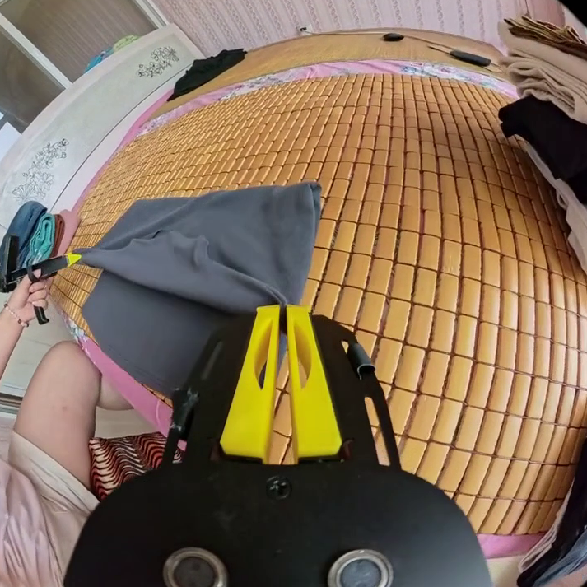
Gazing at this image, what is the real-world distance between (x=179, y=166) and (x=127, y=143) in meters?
0.79

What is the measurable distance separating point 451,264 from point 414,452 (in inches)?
6.68

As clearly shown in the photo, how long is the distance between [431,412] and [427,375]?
0.03 m

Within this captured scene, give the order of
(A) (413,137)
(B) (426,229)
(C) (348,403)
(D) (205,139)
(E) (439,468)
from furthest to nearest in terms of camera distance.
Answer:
(D) (205,139) > (A) (413,137) > (B) (426,229) > (E) (439,468) > (C) (348,403)

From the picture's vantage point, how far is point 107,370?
1.005ft

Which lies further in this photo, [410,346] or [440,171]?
[440,171]

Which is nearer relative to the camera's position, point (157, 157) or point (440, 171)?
point (440, 171)

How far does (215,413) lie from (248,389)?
0.01 m

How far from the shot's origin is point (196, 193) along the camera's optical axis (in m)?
0.37

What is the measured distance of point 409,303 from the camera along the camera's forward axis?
19.2 cm

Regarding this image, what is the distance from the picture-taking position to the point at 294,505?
1.47 inches

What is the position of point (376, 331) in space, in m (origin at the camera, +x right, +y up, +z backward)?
(0.072, -0.032, -0.192)

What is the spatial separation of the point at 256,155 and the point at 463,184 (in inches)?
12.75

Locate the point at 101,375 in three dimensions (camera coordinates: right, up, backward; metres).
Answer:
(-0.439, -0.184, -0.394)

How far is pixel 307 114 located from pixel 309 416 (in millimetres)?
492

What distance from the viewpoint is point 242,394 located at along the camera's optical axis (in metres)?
0.07

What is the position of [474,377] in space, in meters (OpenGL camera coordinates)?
(0.153, -0.067, -0.152)

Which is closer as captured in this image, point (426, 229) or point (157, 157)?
point (426, 229)

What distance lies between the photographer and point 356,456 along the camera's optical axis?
0.05 meters

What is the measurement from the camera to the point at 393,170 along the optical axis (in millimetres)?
258

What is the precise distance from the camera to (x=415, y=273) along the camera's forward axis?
7.93 inches

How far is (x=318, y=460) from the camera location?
5.3 cm

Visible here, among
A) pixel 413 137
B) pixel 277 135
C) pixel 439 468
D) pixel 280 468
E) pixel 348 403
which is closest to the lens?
pixel 280 468
